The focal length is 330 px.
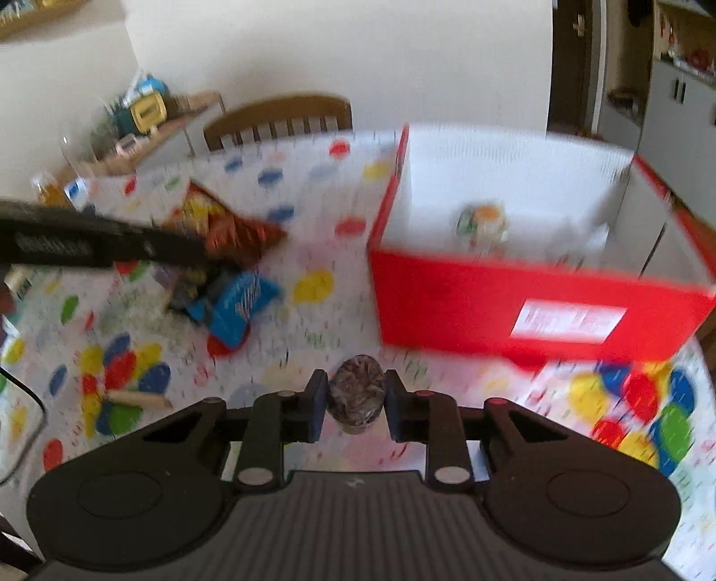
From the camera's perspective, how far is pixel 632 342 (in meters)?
0.19

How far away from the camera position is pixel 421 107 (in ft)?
3.55

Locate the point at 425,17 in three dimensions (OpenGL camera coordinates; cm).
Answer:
(24.2, 95.0, -81.4)

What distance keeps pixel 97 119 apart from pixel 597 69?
10.543 feet

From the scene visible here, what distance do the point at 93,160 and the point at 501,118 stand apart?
1375mm

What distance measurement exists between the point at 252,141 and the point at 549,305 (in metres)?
0.97

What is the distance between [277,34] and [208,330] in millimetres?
1151

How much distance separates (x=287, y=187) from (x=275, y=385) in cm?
32.0

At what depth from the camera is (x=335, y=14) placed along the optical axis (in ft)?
2.74

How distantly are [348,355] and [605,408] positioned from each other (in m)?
0.22

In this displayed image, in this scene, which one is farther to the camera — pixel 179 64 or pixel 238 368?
pixel 179 64

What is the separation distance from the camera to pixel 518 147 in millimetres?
302

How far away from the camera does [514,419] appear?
0.255 feet

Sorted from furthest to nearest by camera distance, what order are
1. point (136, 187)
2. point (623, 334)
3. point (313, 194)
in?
1. point (136, 187)
2. point (313, 194)
3. point (623, 334)

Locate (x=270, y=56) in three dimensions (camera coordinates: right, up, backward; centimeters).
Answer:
(-30.8, 88.9, -96.6)

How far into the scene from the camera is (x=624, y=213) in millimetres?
290

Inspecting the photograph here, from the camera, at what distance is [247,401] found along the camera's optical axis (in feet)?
0.83

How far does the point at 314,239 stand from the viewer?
374mm

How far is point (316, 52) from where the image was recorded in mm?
955

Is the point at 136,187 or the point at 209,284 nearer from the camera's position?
the point at 209,284

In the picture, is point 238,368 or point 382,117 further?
point 382,117

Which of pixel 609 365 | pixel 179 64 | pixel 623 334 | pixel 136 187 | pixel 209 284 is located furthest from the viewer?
pixel 179 64

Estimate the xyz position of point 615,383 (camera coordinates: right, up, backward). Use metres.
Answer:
(0.213, -0.069, -0.206)
